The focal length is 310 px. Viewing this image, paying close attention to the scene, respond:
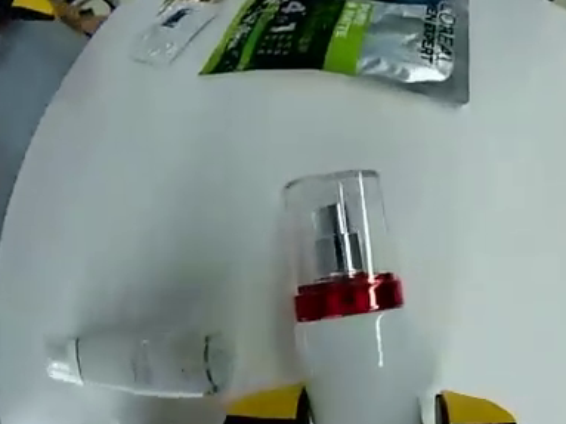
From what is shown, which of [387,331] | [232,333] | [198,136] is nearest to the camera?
[387,331]

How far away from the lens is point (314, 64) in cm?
16.0

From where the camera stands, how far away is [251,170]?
0.505ft

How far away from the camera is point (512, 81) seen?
13.8 cm

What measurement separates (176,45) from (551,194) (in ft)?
0.84

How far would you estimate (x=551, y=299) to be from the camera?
0.10 meters

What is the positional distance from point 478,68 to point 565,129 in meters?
0.07

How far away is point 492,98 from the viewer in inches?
5.42

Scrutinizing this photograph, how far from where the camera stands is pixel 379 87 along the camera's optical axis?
0.15m

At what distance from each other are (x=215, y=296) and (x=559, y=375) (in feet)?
0.58

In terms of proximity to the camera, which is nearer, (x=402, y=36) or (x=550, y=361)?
(x=550, y=361)

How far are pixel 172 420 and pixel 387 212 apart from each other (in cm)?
15.3

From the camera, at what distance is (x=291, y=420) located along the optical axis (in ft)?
0.25

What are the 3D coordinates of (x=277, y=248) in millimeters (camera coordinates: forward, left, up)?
(141, 3, -16)

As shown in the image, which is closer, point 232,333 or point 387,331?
point 387,331

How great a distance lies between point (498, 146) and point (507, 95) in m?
0.04

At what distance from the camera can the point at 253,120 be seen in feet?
0.53

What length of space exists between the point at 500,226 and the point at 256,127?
0.13 m

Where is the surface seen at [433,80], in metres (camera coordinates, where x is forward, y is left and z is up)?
(0.145, -0.076, 0.074)

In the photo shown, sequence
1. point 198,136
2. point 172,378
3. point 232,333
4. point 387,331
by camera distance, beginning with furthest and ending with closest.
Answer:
1. point 198,136
2. point 232,333
3. point 172,378
4. point 387,331

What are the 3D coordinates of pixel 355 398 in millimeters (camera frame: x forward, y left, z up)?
(77, -18, -53)

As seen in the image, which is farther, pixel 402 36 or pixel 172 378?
pixel 402 36

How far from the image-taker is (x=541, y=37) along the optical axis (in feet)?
0.47
